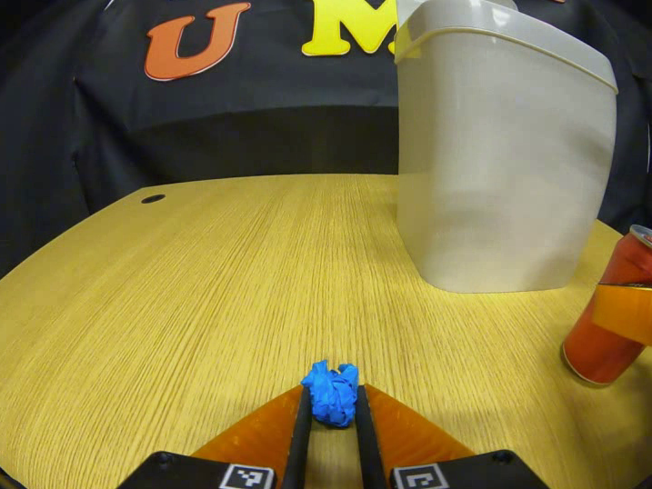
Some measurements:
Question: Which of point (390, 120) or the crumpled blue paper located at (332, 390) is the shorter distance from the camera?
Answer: The crumpled blue paper located at (332, 390).

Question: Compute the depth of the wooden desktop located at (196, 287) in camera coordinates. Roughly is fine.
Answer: 24 cm.

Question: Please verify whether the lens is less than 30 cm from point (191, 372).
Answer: Yes.

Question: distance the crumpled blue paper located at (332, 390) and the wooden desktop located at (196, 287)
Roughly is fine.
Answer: 16 cm.

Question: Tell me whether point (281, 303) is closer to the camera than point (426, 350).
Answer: No.

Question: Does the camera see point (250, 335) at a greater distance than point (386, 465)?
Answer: Yes.

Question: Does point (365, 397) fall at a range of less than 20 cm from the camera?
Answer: Yes.

